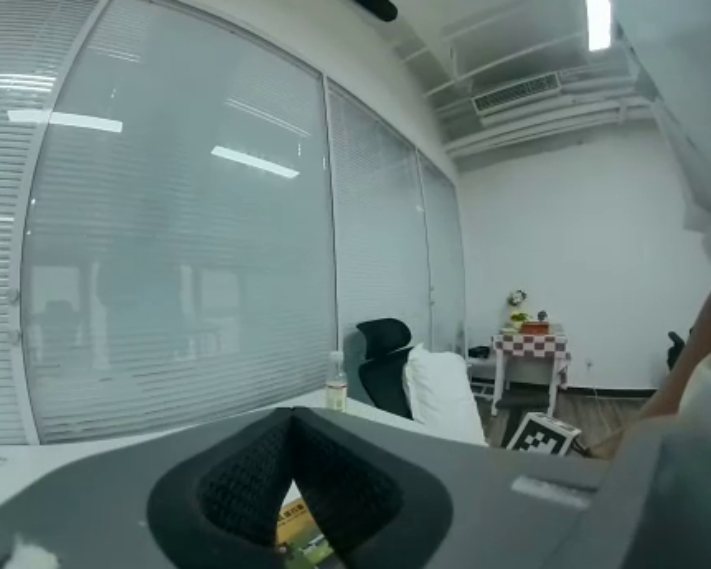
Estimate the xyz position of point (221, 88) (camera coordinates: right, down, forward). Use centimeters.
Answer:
(-43.1, -70.6, 65.5)

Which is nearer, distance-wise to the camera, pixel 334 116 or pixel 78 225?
pixel 78 225

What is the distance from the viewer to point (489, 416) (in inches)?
78.22

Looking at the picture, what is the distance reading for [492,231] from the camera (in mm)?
2363

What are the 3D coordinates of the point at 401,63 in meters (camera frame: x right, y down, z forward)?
(0.537, -2.040, 1.924)

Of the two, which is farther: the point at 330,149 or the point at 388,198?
the point at 388,198

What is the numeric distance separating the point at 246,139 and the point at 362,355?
3.384ft

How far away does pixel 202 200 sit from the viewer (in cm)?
61.3

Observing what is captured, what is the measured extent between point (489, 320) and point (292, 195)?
88.38 inches

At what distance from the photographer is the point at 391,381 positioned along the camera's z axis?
998mm

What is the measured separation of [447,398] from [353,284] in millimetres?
628

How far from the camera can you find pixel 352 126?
1226 millimetres

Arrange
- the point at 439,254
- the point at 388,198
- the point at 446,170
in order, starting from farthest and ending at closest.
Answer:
the point at 446,170 → the point at 439,254 → the point at 388,198

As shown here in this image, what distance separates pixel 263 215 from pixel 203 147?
0.966 ft

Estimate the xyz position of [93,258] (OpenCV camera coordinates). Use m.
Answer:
(-0.602, -0.066, 0.378)

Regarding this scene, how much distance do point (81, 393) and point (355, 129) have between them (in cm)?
158.1

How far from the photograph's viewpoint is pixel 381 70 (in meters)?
1.586

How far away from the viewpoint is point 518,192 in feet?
7.285

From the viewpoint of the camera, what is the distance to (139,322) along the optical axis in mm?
466

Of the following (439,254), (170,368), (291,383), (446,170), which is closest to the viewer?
(170,368)

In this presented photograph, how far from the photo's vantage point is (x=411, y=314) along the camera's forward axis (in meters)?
1.565

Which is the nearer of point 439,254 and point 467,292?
point 439,254

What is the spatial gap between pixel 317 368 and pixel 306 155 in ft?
2.874
